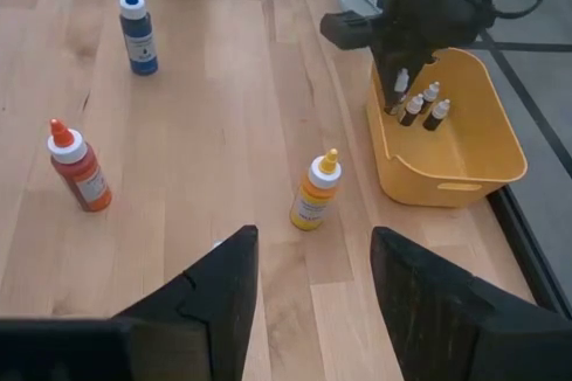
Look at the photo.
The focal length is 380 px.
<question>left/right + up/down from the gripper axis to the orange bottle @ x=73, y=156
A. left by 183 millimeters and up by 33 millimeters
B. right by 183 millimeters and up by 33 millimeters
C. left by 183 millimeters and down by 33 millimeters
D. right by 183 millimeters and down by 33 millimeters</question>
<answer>C. left by 183 millimeters and down by 33 millimeters</answer>
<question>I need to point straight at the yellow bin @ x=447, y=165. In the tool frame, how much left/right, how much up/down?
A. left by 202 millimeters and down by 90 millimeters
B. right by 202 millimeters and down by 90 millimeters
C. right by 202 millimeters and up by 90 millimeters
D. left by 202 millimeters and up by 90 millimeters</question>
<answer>B. right by 202 millimeters and down by 90 millimeters</answer>
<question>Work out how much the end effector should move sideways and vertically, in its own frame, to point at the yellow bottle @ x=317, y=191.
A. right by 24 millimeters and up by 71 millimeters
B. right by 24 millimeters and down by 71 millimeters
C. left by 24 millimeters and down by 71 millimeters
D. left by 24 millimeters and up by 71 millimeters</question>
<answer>B. right by 24 millimeters and down by 71 millimeters</answer>
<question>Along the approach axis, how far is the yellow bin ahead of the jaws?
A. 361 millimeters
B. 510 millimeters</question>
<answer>A. 361 millimeters</answer>
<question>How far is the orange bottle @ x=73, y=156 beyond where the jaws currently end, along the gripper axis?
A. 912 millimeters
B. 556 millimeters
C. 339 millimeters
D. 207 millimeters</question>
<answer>D. 207 millimeters</answer>
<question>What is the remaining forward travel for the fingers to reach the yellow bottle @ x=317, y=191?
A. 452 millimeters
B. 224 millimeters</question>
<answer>B. 224 millimeters</answer>
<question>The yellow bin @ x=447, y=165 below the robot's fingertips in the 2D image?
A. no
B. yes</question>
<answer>A. no</answer>
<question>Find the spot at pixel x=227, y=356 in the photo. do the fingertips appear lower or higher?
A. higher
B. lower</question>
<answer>A. higher</answer>
